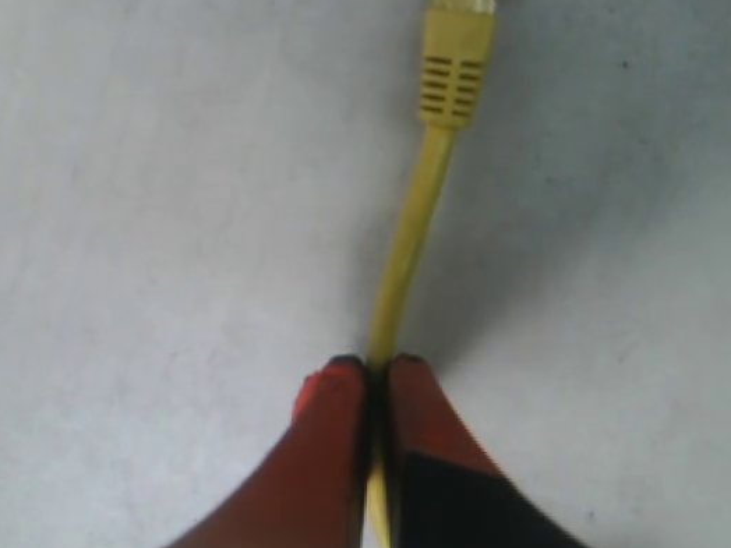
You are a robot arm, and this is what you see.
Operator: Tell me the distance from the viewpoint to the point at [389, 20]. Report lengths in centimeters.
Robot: 12.0 cm
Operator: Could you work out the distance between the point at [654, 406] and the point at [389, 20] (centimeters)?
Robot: 8.9 cm
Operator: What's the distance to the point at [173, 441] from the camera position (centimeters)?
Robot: 14.1 cm
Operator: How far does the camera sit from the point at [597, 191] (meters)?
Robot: 0.126 m
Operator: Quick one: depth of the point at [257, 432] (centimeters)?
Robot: 14.0 cm
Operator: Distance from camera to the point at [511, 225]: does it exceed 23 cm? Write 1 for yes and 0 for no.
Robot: 0
